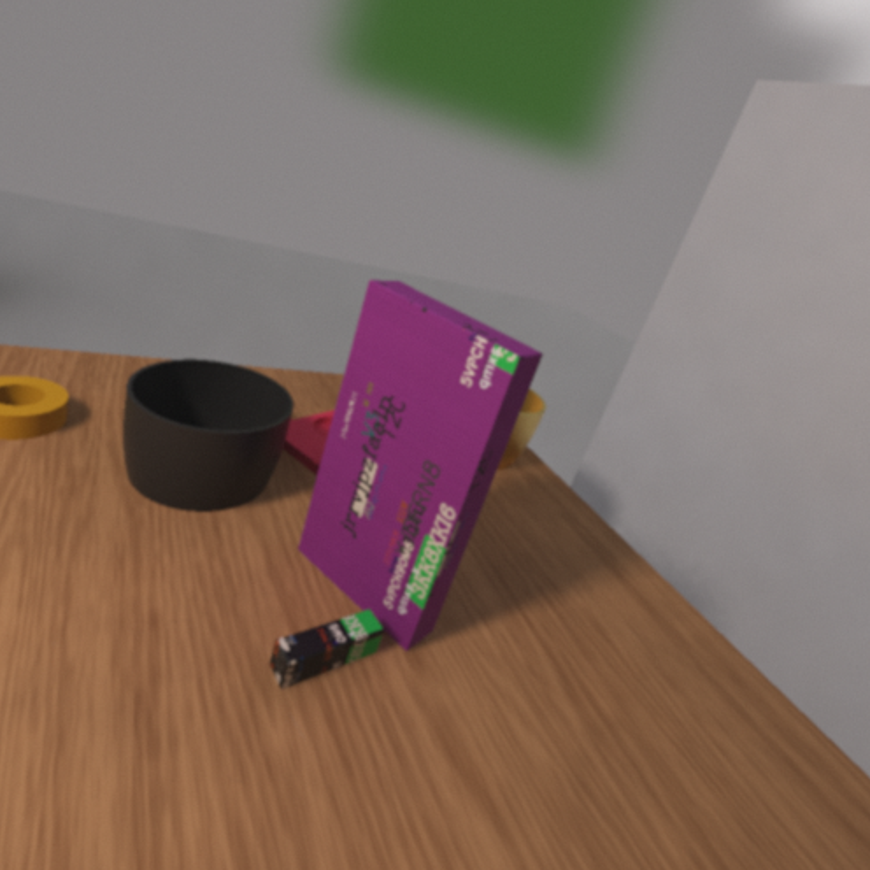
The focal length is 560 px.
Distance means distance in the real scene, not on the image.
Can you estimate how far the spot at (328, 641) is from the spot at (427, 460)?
10.6 centimeters
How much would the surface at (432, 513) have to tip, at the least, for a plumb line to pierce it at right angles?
90 degrees
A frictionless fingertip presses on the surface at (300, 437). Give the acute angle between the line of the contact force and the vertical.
1 degree
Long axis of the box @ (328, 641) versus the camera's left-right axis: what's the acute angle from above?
37 degrees
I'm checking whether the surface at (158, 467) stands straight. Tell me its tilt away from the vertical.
4 degrees
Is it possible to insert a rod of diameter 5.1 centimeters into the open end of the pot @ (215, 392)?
Yes
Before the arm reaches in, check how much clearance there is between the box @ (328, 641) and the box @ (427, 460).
1.1 centimeters
